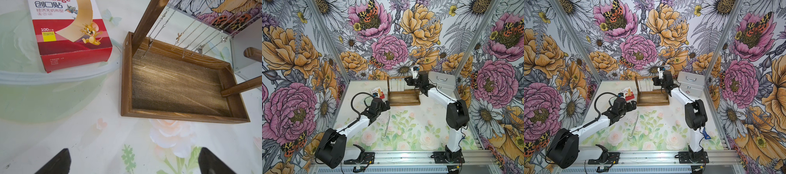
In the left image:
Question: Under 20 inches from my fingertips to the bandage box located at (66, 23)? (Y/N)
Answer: Y

